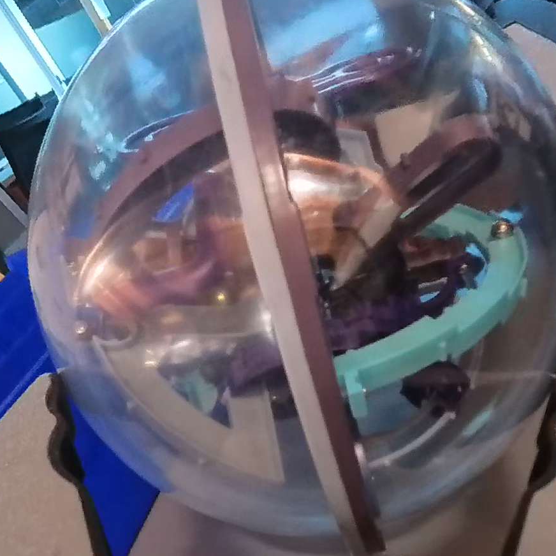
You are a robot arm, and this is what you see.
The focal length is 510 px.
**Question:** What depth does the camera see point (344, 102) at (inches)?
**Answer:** 4.3 inches

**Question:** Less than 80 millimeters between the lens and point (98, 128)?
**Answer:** no

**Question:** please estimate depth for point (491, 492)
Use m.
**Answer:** 0.182 meters

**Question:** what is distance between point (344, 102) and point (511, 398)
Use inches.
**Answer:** 2.7 inches

